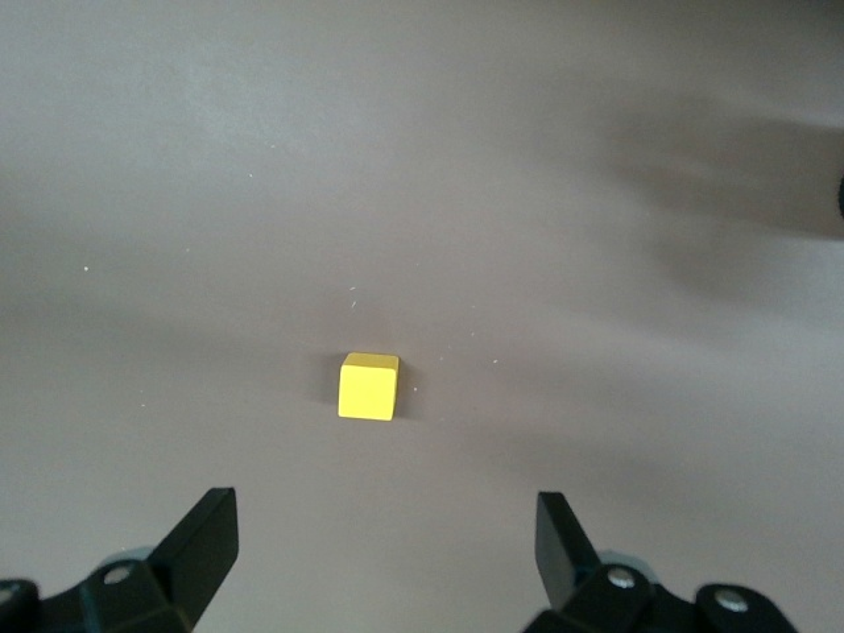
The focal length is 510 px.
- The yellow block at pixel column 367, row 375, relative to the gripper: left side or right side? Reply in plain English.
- Aligning the TCP with the yellow block at pixel column 367, row 375 requires a shift to the left.
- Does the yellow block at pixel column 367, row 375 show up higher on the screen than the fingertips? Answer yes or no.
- Yes.
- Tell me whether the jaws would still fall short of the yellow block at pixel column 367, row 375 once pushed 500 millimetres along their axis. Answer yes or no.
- no
